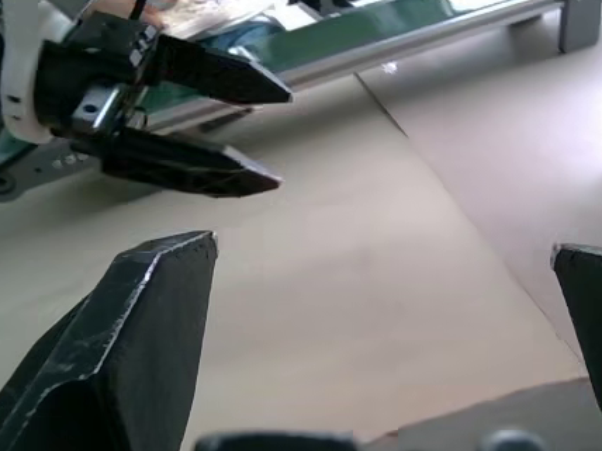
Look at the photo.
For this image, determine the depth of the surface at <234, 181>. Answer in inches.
Roughly 10.9 in.

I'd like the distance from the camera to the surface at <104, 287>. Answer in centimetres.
Roughly 7.3 cm.

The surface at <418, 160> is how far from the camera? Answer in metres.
Roughly 0.462 m.

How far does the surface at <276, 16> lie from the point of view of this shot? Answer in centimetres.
Roughly 97.4 cm.

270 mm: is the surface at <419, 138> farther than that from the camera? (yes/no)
Yes.

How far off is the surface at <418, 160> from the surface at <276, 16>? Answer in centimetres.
Roughly 61.6 cm.

